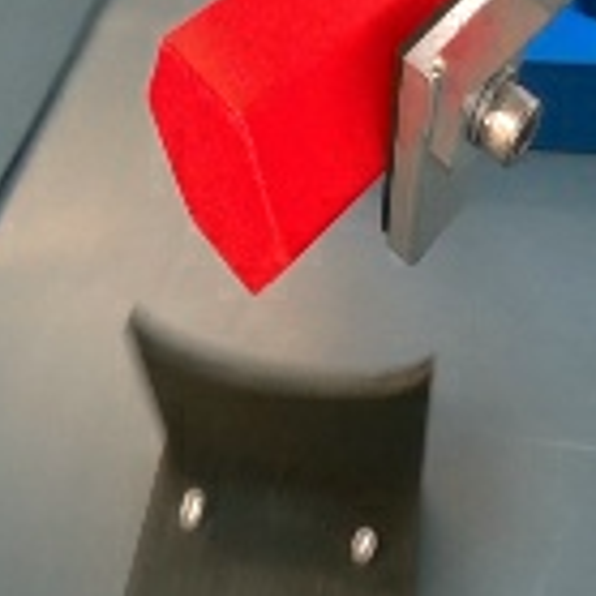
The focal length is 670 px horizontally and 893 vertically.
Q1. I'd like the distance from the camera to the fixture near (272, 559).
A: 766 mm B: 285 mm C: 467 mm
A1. B: 285 mm

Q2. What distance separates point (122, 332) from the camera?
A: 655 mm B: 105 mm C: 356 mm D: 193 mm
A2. C: 356 mm

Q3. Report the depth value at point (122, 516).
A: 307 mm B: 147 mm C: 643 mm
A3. A: 307 mm

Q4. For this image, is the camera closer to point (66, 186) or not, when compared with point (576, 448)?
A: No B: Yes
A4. A: No

